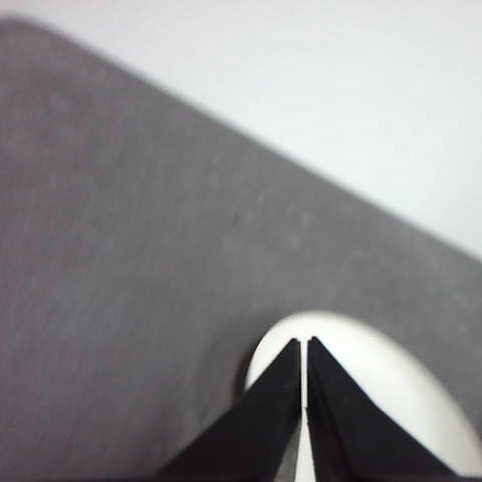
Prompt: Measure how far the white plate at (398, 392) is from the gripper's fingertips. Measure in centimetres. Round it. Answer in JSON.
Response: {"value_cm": 29}

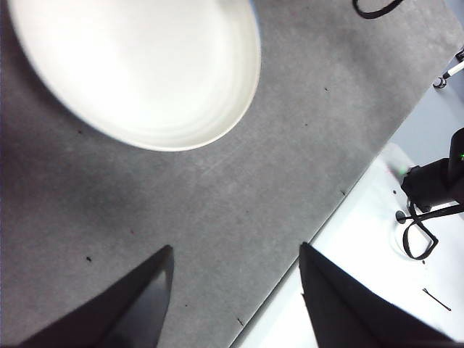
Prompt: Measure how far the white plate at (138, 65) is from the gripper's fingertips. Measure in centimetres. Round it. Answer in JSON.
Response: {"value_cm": 27}

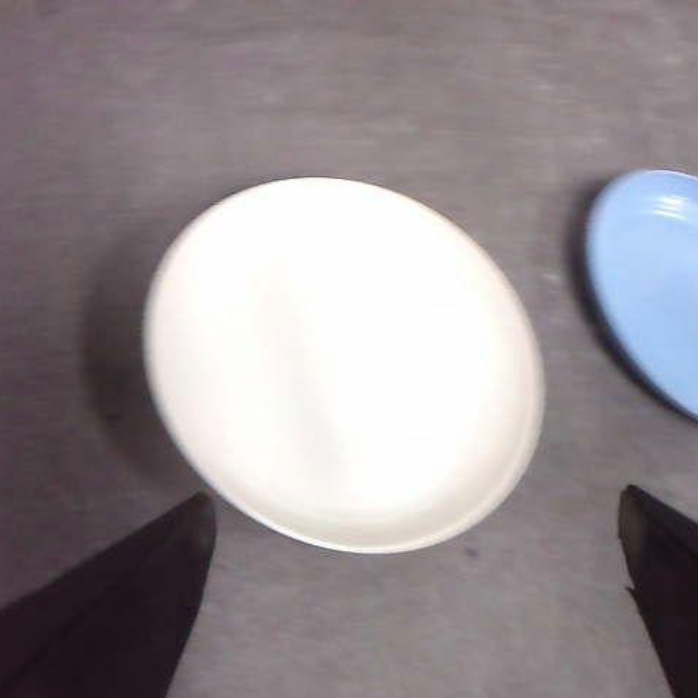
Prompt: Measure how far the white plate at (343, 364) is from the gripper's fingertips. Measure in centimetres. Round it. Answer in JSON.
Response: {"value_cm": 24}

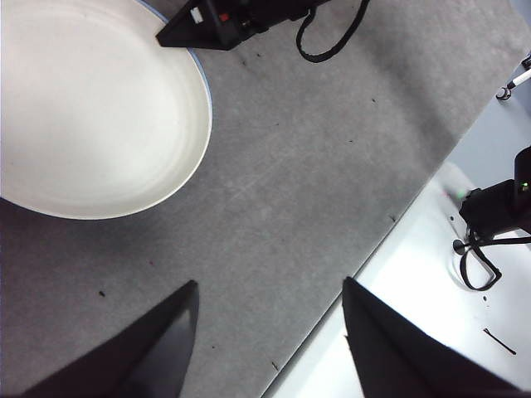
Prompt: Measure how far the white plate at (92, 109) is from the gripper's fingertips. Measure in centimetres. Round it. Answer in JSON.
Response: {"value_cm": 26}

